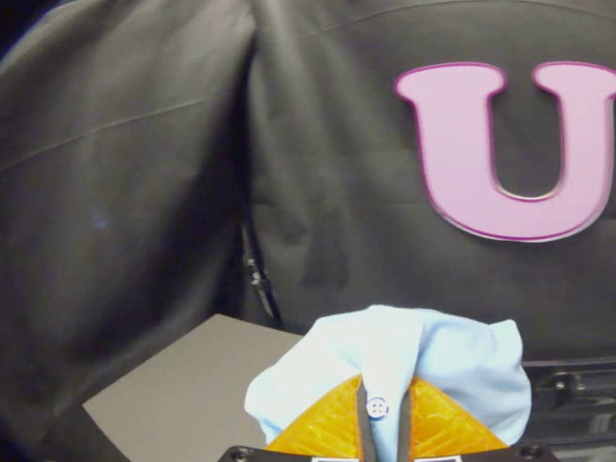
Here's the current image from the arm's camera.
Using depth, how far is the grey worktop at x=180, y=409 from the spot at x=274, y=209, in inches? 17 inches
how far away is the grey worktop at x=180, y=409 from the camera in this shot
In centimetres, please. 28 centimetres
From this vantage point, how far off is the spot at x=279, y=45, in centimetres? 49 centimetres
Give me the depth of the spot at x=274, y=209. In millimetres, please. 601 millimetres
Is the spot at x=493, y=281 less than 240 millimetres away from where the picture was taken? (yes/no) no
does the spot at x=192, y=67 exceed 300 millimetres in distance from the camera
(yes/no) yes
